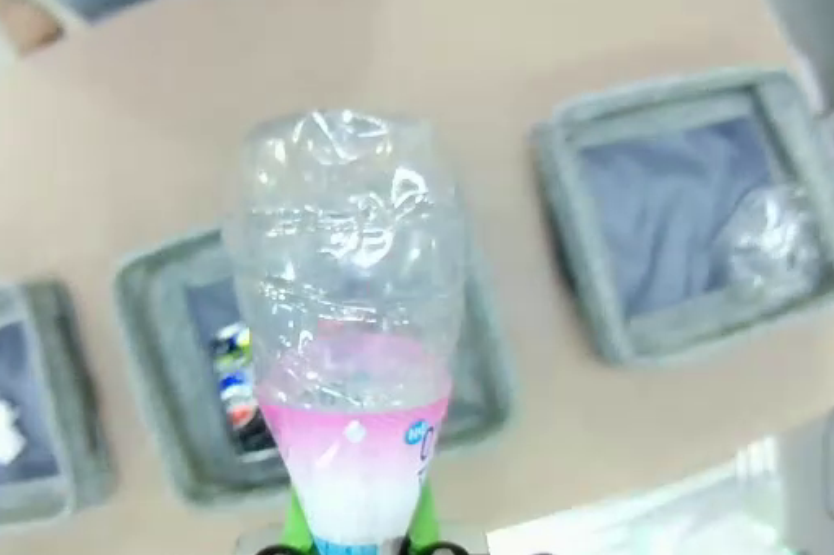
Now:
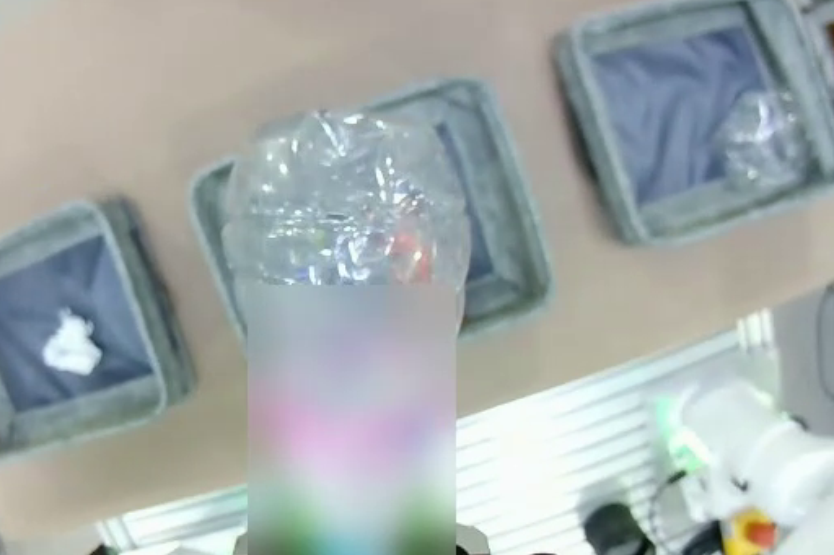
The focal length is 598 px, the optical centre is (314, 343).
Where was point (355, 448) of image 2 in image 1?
moved
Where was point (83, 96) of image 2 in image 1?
[33, 169]
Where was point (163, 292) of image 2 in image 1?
[91, 386]
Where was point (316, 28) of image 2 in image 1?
[274, 111]
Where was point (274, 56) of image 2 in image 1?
[227, 139]
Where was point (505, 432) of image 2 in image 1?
out of view
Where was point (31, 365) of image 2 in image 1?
out of view
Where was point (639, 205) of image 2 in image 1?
[626, 319]
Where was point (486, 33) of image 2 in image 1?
[459, 122]
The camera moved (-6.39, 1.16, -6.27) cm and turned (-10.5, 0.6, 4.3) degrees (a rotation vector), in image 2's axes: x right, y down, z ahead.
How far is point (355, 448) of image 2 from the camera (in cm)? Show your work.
Match in image 1: it moved, so can't triangulate
Estimated depth ≈ 10.0 cm
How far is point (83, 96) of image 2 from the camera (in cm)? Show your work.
Match in image 1: (33, 169)
Lens distortion: too large to triangulate
Estimated depth ≈ 57.3 cm
